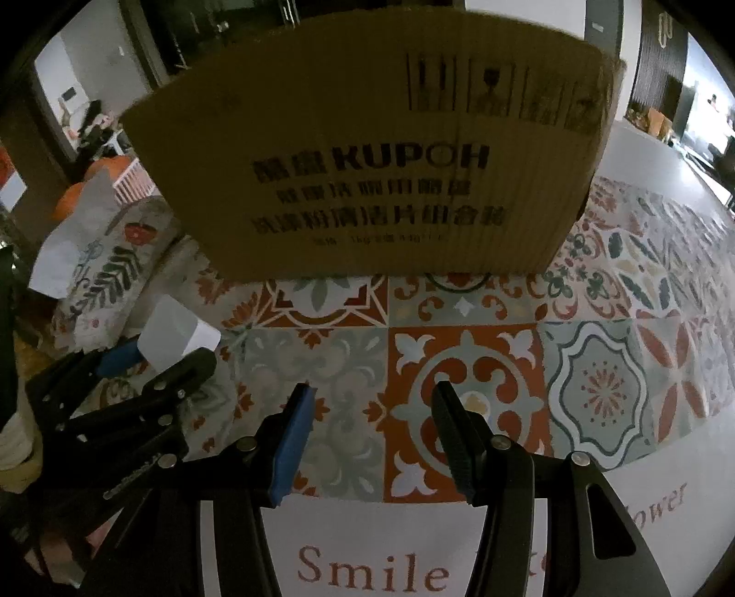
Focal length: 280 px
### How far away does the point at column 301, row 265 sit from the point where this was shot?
Approx. 174 mm.

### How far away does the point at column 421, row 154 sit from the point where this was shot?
Approx. 101 mm.

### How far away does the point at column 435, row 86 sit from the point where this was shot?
Approx. 74 mm.

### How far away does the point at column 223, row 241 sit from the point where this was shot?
Approx. 153 mm.

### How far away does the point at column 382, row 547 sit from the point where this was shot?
Approx. 109 mm.

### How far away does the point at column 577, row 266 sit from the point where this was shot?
Approx. 172 mm.

